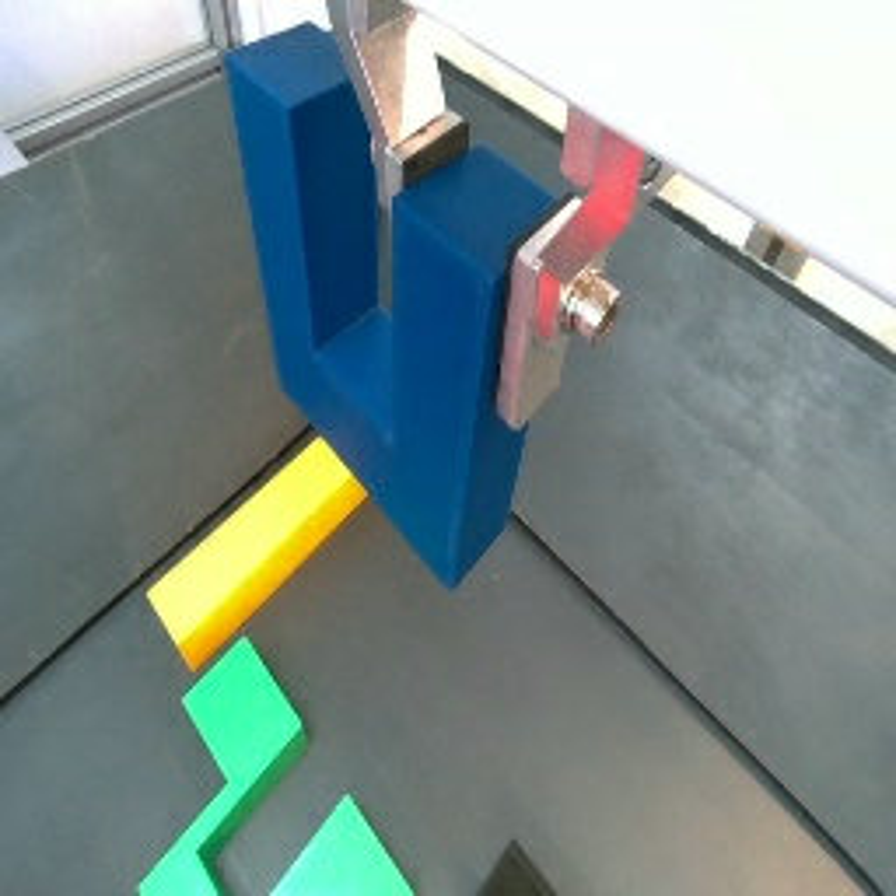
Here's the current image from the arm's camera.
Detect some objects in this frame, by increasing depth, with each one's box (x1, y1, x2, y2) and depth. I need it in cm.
- green block: [140, 637, 308, 896], 32.3 cm
- yellow block: [147, 441, 364, 672], 36.4 cm

